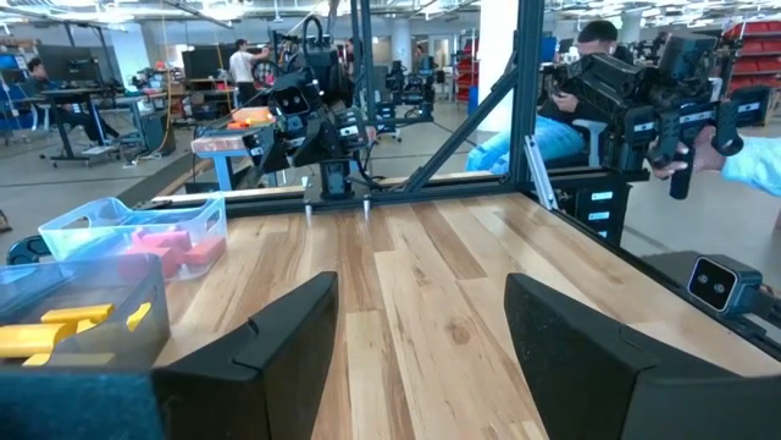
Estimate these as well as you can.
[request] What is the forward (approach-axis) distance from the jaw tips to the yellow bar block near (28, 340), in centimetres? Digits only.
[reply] 20.4
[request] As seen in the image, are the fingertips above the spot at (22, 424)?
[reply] yes
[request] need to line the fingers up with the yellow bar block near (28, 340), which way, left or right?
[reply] left
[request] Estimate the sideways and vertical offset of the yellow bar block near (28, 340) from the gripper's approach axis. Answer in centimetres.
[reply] left by 34.7; down by 16.9
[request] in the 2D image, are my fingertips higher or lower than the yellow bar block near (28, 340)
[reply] higher
